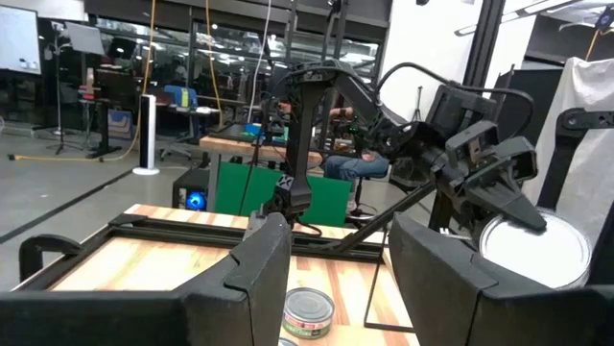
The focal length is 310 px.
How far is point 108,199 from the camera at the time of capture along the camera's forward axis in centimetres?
283.0

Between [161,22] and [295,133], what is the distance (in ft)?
15.075

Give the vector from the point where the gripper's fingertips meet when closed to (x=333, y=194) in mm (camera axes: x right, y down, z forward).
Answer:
(134, 96, 1825)

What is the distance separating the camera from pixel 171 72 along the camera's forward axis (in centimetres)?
434.9

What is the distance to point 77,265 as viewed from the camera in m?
0.557

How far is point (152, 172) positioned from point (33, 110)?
2122 millimetres

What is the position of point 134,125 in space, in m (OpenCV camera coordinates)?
(-2.425, -0.698, 4.265)

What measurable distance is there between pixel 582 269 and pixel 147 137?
389.4 centimetres

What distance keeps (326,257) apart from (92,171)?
3721 millimetres

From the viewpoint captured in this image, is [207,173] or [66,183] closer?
[207,173]

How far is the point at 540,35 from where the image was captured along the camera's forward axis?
3.989 m

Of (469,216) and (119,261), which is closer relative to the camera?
(469,216)

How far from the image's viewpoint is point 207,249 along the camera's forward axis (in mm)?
687

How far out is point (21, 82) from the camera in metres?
4.030

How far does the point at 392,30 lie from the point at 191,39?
2799 mm

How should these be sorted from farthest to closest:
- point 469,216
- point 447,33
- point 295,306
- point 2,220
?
point 447,33, point 2,220, point 295,306, point 469,216

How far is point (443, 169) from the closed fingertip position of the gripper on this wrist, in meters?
0.342

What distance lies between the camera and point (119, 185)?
3195 millimetres

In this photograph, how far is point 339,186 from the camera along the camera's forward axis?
76.37 inches

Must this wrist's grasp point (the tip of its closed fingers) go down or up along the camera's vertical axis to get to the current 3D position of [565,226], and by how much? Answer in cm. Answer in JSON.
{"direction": "down", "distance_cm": 3.1}

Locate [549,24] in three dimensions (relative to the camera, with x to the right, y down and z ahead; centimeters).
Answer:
(307.5, -194.6, 395.3)

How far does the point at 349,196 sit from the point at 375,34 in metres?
2.646

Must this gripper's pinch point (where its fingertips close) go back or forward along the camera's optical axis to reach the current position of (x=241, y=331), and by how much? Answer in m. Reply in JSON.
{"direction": "back", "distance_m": 0.055}

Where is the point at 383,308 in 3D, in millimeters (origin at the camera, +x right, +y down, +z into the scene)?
(136, 246, 577)

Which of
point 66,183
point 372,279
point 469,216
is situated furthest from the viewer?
point 66,183

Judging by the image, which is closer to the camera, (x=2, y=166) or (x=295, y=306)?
(x=295, y=306)

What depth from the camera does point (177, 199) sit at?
86.25 inches
